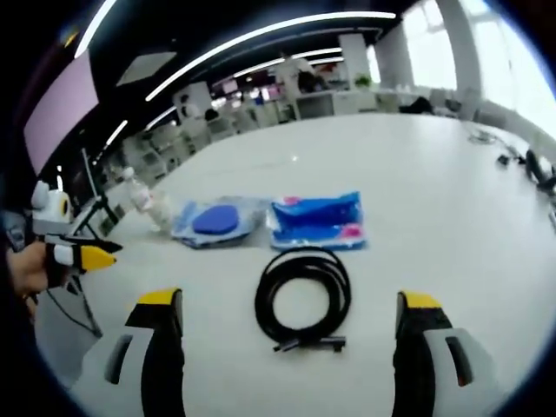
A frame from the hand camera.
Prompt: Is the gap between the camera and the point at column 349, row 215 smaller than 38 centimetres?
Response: Yes.

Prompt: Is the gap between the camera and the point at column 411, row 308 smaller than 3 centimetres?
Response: No.

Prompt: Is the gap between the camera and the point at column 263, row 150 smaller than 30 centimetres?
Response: No.

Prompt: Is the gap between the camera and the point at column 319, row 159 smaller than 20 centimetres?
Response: No.

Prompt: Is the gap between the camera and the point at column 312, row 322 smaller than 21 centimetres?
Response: Yes.

